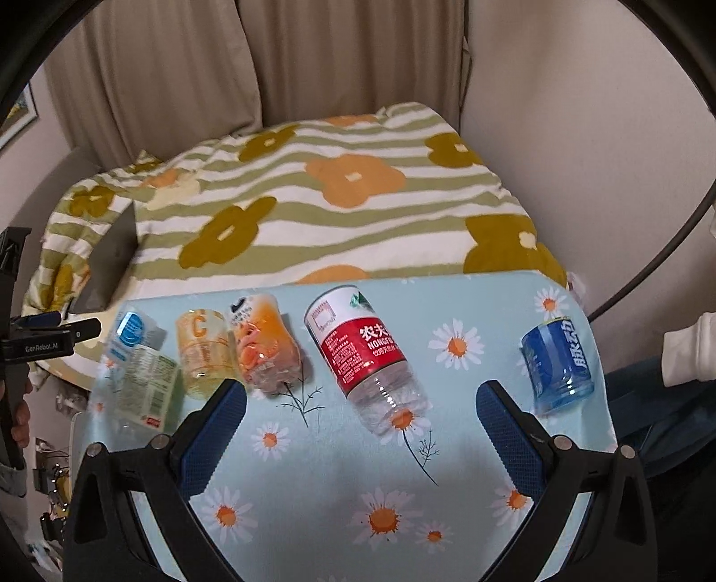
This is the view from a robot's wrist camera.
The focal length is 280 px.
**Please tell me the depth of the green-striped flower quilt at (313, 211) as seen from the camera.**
Roughly 65.8 cm.

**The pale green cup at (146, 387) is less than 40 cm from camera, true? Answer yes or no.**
Yes.

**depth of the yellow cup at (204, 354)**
Roughly 22.7 cm.

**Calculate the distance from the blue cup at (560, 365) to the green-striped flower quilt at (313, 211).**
Roughly 62.0 cm.

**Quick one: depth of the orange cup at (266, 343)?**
Roughly 22.9 cm.

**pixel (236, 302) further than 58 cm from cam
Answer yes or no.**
No.

